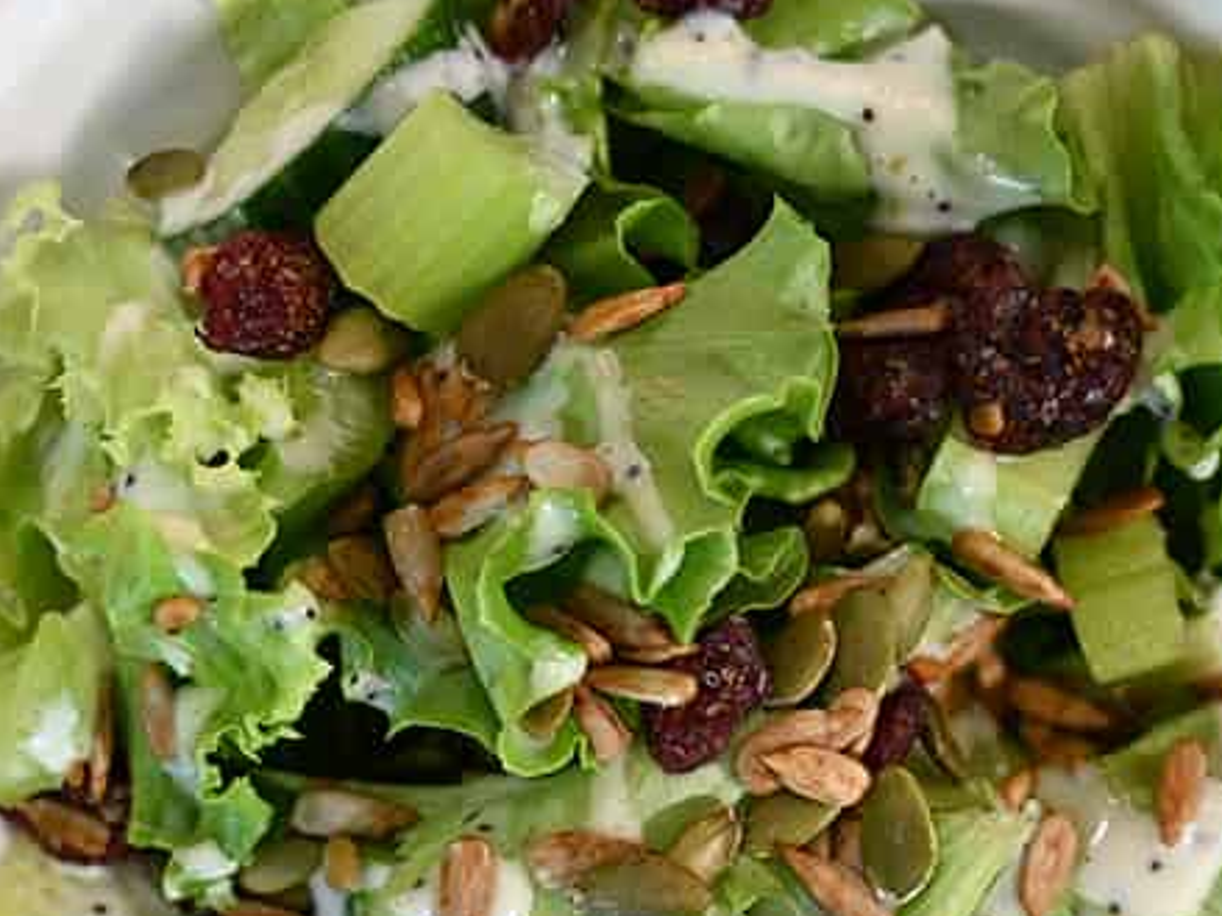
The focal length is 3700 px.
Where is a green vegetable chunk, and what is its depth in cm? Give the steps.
Position in the image: (441, 215)
Opposite edges: (338, 271), (541, 154)
Size in pixels = √((541 − 338)² + (271 − 154)²) = 234 px
True size ≈ 2.4 cm
Distance = focal length × true size / size in pixels = 3700 × 2.4 / 234 = 37.9 cm
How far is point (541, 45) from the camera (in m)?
0.389
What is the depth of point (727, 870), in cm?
38.0
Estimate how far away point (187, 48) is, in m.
0.397
